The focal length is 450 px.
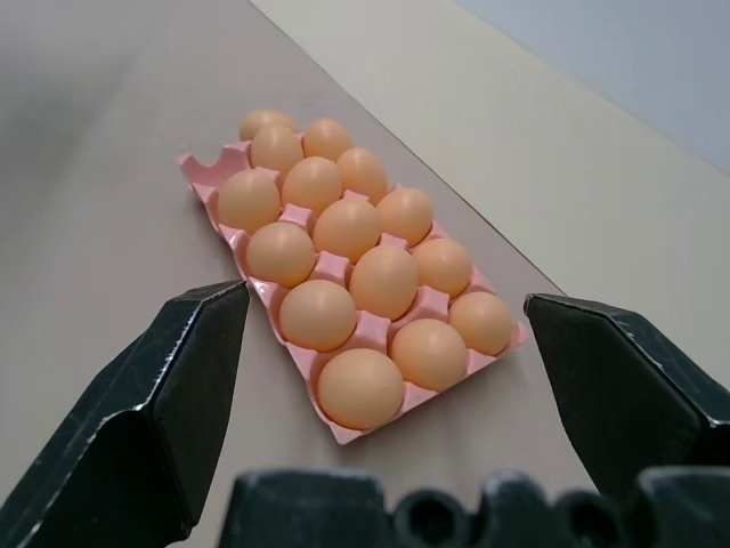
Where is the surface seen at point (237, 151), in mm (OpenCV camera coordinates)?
(-89, -90, 331)

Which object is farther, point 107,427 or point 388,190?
point 388,190

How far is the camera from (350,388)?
0.211 metres

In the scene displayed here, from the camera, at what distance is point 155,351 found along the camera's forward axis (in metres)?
0.064

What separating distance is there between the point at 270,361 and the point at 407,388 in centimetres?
8.2

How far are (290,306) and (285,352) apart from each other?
39 millimetres

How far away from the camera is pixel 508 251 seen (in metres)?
0.357

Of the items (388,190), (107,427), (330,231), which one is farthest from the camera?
(388,190)

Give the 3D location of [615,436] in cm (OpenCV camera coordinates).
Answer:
(4.1, 2.6, 7.1)

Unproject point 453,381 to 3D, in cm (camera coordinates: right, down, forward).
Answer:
(4.9, 5.6, 23.1)

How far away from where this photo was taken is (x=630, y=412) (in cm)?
6.8

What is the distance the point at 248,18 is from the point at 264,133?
1.121 ft

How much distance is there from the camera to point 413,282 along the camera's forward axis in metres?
0.260

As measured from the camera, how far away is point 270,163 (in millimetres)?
324

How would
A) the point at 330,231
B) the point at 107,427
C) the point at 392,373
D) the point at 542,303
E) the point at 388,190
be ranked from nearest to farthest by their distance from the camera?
the point at 107,427 < the point at 542,303 < the point at 392,373 < the point at 330,231 < the point at 388,190

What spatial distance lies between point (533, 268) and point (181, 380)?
1.079ft

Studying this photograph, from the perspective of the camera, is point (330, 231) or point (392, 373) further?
point (330, 231)

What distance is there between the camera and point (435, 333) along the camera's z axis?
23.6 centimetres

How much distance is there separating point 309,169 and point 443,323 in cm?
13.9

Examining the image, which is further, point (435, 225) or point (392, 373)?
point (435, 225)

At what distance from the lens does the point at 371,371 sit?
214mm

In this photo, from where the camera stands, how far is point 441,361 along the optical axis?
0.228 meters

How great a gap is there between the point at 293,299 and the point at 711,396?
0.647 ft
